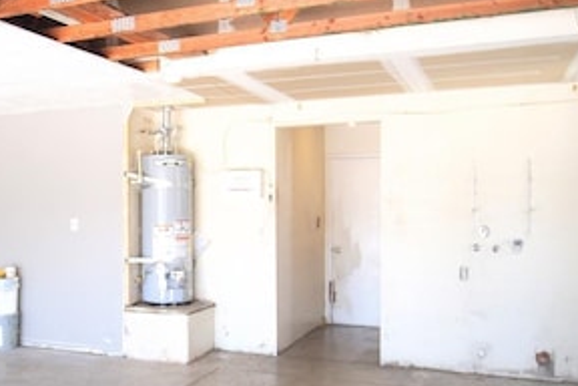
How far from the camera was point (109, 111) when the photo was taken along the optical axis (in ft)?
19.6

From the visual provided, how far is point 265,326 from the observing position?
6193mm

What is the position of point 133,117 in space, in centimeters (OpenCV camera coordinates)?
(-147, -71, 608)

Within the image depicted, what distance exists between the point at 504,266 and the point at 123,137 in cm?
342

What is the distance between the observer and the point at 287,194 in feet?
21.6

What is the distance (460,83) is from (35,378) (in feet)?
13.6

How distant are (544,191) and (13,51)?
423 centimetres

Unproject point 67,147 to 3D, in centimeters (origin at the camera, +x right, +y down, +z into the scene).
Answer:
(-213, -44, 606)

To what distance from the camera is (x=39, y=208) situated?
6.12 meters

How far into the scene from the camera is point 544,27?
402cm

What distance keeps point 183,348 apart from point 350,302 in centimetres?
284

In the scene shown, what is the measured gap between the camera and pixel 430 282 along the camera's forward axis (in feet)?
19.6

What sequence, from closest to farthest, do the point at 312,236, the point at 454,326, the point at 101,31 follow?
the point at 101,31, the point at 454,326, the point at 312,236

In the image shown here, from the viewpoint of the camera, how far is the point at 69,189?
6.05 m

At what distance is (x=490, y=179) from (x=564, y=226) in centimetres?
64

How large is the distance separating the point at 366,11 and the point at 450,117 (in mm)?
1979

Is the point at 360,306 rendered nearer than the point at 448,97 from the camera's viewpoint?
No

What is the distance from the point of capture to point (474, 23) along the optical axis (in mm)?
4099

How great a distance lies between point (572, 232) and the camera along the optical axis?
5706 millimetres

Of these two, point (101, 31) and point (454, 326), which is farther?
point (454, 326)

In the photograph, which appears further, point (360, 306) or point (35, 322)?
point (360, 306)

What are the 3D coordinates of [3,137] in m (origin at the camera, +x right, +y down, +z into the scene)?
(-2.87, -0.57, 6.21)

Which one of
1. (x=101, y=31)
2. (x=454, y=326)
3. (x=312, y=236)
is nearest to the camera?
(x=101, y=31)
